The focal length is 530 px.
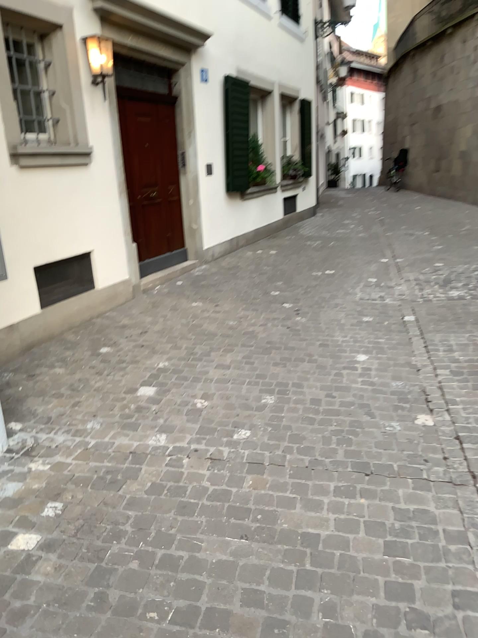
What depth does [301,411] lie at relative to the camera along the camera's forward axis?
122 inches

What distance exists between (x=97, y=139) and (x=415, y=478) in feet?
13.4

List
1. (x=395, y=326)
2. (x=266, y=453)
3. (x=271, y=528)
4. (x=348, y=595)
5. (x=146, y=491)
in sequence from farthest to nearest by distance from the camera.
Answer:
(x=395, y=326) → (x=266, y=453) → (x=146, y=491) → (x=271, y=528) → (x=348, y=595)

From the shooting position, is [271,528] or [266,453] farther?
[266,453]

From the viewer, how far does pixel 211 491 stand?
95.0 inches

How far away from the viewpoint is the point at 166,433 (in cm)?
290

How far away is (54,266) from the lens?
4395mm

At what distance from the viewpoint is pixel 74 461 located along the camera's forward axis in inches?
105

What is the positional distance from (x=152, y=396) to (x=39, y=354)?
3.99 ft

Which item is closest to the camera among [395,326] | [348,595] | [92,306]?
[348,595]

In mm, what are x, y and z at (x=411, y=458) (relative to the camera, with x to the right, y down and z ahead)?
(843, 697, 2621)

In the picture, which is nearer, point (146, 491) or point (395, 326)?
point (146, 491)

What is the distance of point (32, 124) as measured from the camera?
414 centimetres

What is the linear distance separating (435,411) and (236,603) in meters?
1.75

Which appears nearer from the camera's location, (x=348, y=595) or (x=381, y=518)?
(x=348, y=595)

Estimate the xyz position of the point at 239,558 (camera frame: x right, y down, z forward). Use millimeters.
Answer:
(-4, 914, 2014)

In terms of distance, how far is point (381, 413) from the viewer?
10.0 feet

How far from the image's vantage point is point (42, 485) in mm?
2471

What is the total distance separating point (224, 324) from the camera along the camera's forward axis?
4590mm

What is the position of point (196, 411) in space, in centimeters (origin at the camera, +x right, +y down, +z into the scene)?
(-26, 56, 314)

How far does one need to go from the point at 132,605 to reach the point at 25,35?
13.1ft

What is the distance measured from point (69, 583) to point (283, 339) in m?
2.63

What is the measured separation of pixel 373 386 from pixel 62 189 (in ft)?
9.78
